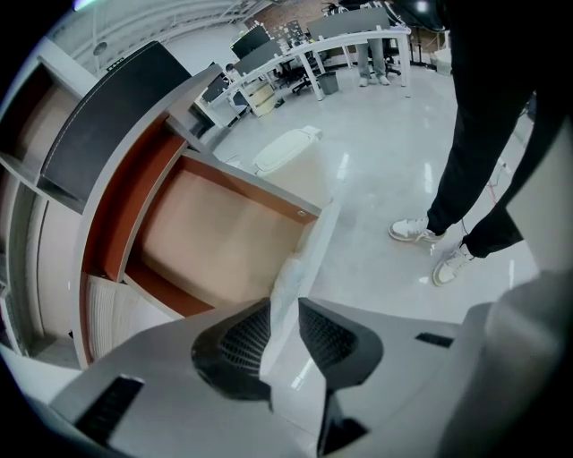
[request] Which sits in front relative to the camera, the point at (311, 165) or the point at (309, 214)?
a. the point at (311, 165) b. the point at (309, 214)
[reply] b. the point at (309, 214)
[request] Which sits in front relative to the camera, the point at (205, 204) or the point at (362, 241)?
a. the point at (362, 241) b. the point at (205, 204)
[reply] b. the point at (205, 204)
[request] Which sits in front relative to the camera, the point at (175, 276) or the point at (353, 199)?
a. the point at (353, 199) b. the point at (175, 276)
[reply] b. the point at (175, 276)
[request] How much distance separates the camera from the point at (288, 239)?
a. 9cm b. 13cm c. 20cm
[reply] c. 20cm
